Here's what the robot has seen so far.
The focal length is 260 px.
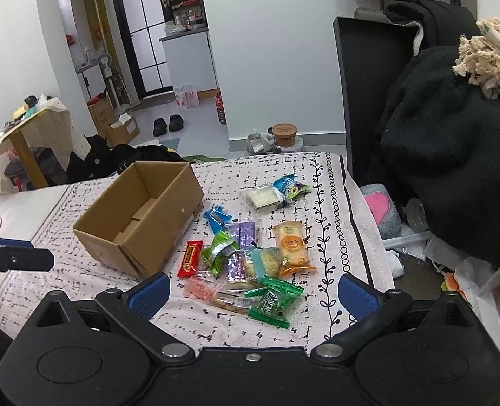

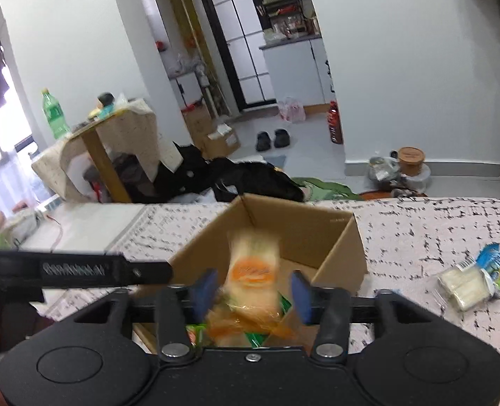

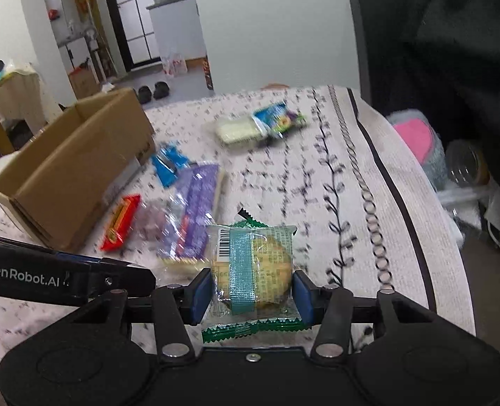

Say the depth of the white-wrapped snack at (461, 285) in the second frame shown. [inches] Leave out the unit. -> 7.3
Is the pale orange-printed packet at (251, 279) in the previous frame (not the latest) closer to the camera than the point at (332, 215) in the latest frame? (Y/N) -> Y
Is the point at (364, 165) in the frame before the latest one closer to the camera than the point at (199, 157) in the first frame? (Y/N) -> Y
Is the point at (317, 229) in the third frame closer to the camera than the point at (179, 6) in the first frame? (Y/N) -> Y
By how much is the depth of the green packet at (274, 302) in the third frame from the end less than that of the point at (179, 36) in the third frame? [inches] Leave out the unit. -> 71.7
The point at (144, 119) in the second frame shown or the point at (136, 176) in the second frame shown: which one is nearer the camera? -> point at (144, 119) in the second frame shown
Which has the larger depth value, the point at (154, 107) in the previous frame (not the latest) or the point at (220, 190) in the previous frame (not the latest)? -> point at (154, 107) in the previous frame (not the latest)
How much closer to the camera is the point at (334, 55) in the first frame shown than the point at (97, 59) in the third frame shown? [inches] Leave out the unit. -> 47.3
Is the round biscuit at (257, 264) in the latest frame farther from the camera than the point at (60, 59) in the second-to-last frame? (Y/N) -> N
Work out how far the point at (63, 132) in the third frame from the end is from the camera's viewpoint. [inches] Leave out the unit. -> 42.4
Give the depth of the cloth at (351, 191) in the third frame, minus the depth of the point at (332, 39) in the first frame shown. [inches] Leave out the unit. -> -36.6
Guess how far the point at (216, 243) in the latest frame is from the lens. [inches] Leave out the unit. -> 5.5
